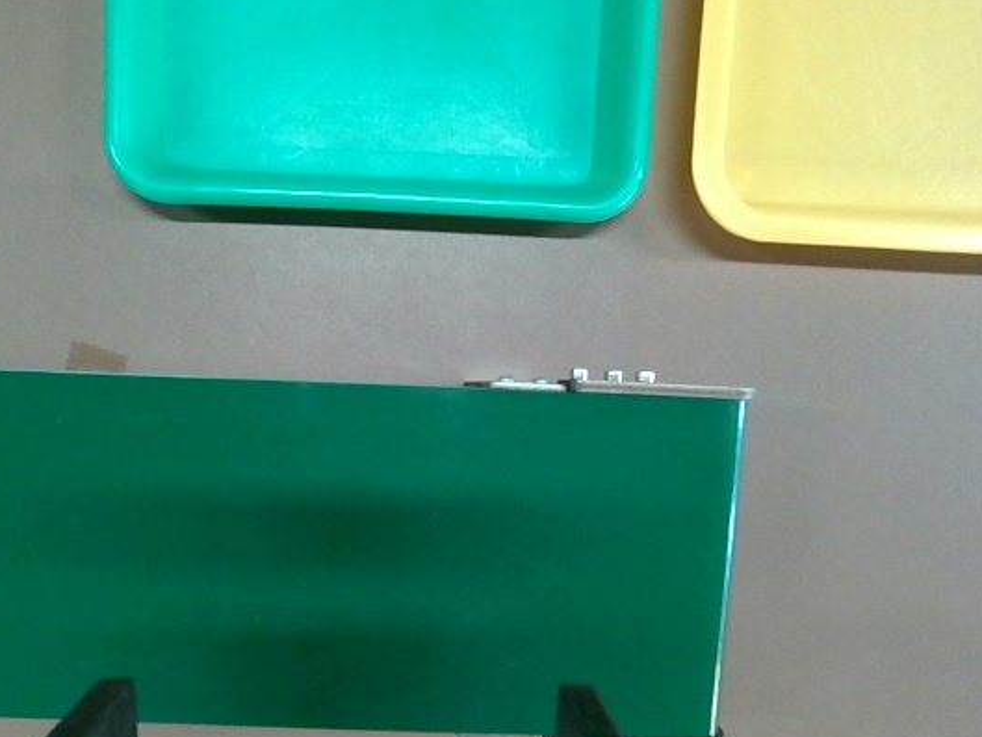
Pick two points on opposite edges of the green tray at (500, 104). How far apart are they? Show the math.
Real size ≈ 25.1 cm
Edges: (106, 107), (650, 107)
Size in pixels = 650 - 106 = 544 px
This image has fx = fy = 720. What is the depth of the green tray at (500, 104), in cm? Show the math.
Distance from the camera = focal length * real size / size in pixels = 720 * 25.1 / 544 = 33.2 cm
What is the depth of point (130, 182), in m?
0.331
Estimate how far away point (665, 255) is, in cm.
36.2
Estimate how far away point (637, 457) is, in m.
0.302
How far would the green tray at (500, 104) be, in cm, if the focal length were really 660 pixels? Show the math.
Distance from the camera = focal length * real size / size in pixels = 660 * 25.1 / 544 = 30.5 cm
